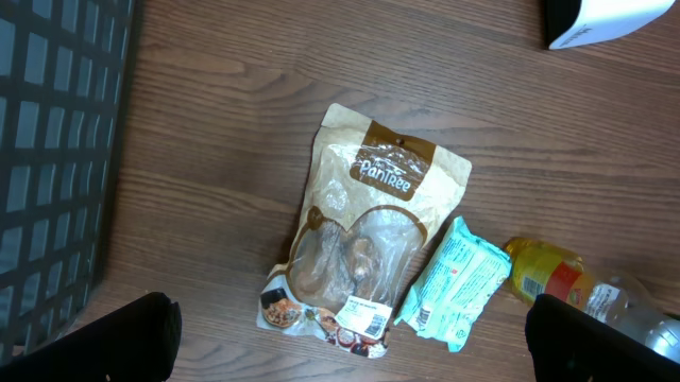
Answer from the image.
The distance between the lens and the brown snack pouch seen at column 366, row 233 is 33.4 cm.
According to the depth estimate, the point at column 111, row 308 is 34.6 cm from the camera.
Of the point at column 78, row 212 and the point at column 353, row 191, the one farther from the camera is the point at column 353, row 191.
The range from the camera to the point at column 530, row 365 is 38.6 cm.
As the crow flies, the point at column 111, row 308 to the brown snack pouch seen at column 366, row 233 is 26.9 cm.
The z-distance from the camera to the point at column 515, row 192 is 36.3 cm.
